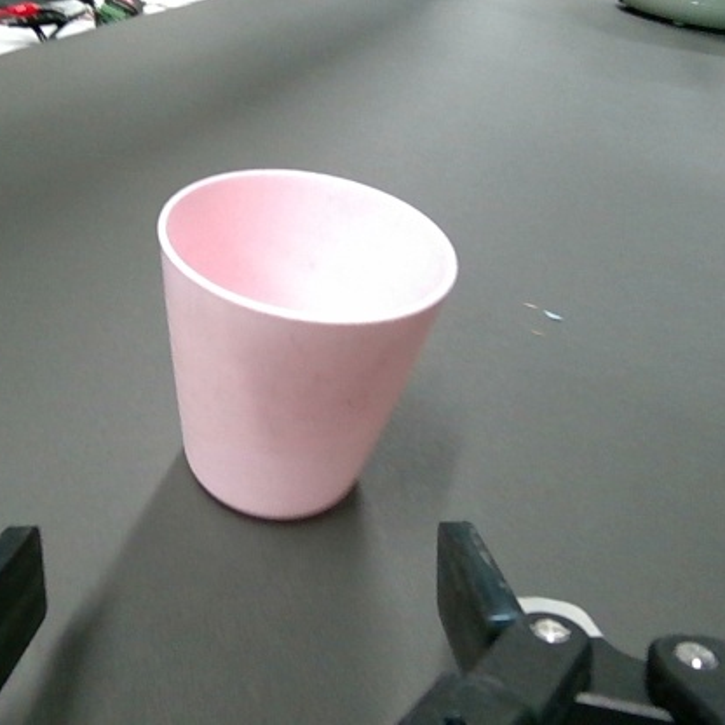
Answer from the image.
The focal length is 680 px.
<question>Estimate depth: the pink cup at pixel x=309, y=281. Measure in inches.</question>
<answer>Maybe 8 in.</answer>
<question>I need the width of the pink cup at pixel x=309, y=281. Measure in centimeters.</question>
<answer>roughly 7 cm</answer>
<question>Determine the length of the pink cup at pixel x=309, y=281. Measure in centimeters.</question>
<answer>It's about 10 cm long.</answer>
